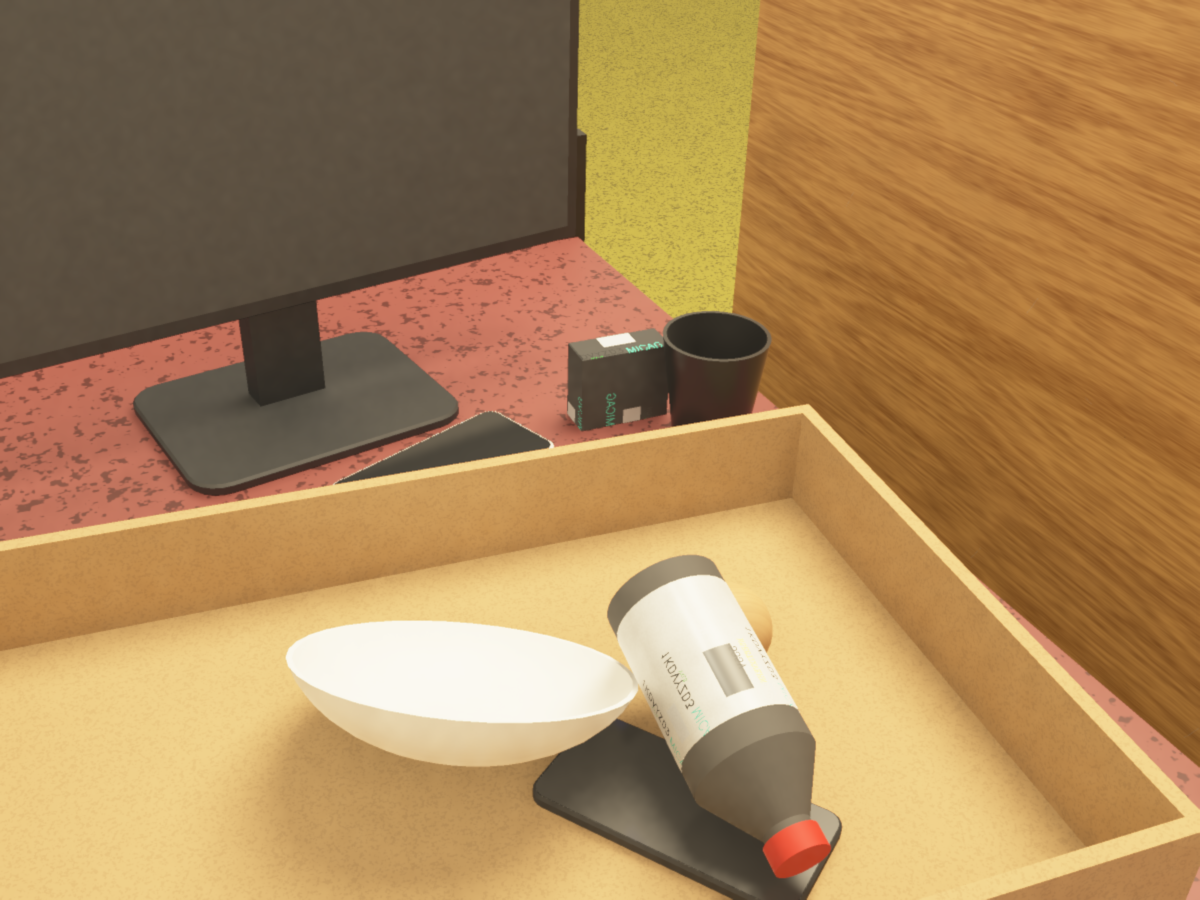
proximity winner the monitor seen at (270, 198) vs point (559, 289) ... The monitor seen at (270, 198)
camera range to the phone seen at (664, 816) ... 66.7 centimeters
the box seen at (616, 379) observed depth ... 99.3 centimeters
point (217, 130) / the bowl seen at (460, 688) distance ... 41.9 centimeters
